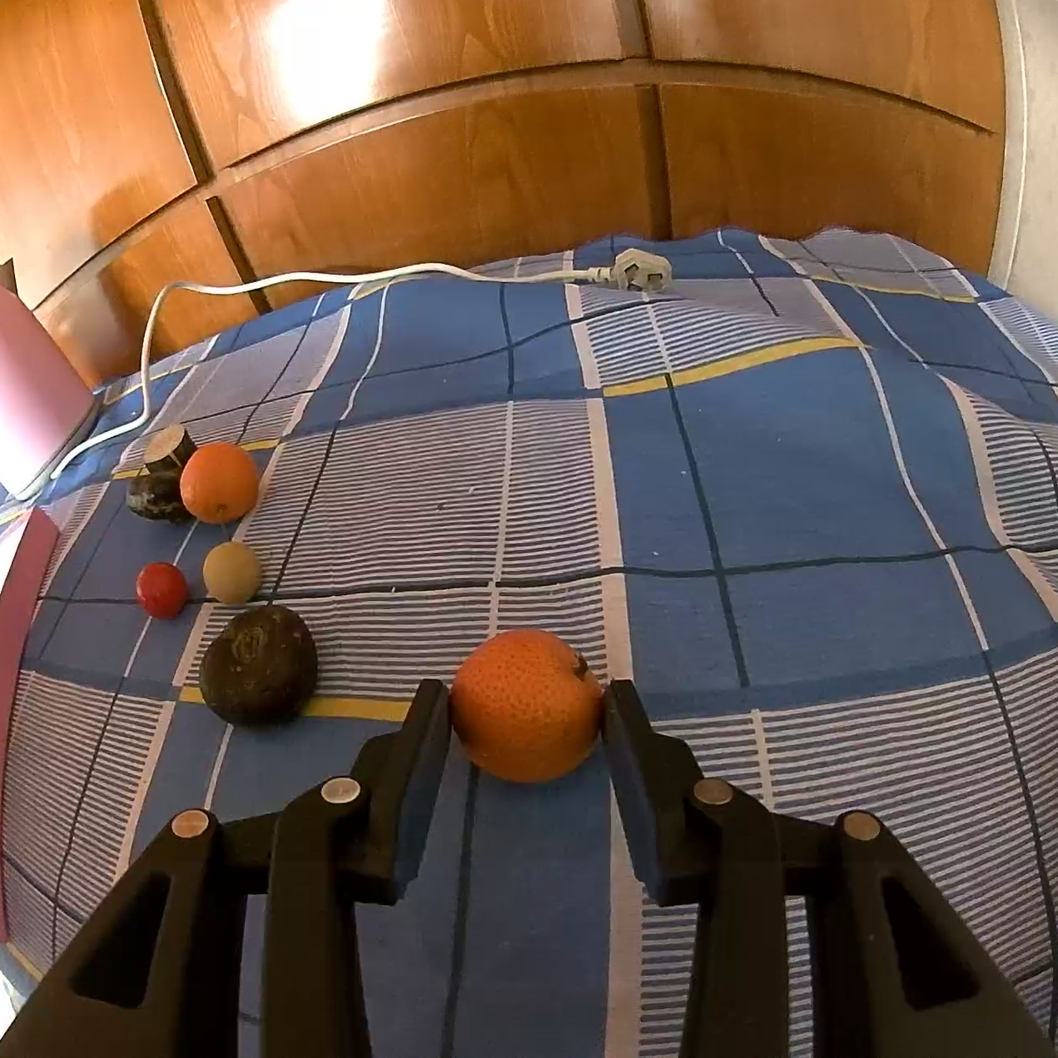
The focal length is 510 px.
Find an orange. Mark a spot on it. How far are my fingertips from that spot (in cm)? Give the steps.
Where the fingertips would meet: pixel (529, 698), depth ≈ 12.9 cm
Orange: pixel (524, 698), depth ≈ 10.9 cm
Forward = object depth - fingertip depth = 10.9 - 12.9 = -2.0 cm
Right of the fingertips ≈ -0.1 cm
Down from the fingertips ≈ -0.6 cm
Total distance = sqrt(forward^2 + right^2 + down^2) = sqrt((-2.0)^2 + (-0.1)^2 + (-0.6)^2) = 2.1 cm
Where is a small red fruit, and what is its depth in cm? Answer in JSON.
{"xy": [159, 586], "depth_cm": 18.3}
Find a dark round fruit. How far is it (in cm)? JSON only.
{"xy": [260, 668], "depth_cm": 14.3}
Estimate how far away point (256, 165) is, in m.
0.307
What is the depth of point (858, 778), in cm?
10.9
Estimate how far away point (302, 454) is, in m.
0.249
